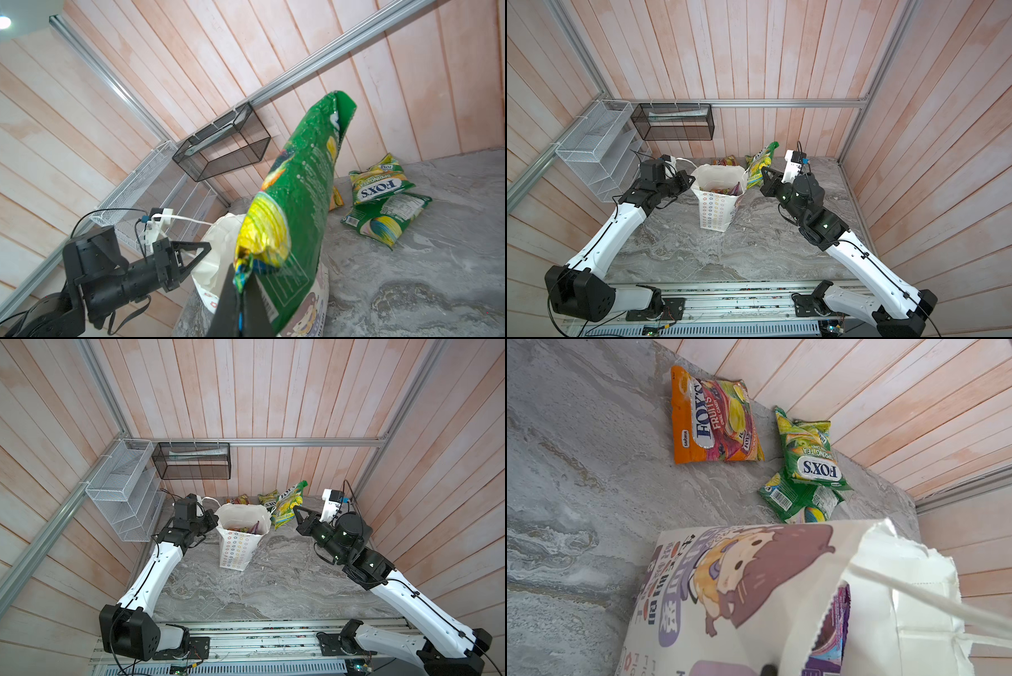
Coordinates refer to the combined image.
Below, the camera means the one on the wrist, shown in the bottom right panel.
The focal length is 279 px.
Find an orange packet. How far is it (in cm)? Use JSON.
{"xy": [712, 416], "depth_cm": 39.5}
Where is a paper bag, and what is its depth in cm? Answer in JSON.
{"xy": [663, 651], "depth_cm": 15.8}
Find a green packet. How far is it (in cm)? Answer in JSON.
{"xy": [812, 458], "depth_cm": 49.0}
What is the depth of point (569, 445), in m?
0.306
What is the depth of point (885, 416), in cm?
56.1
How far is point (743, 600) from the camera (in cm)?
11.3
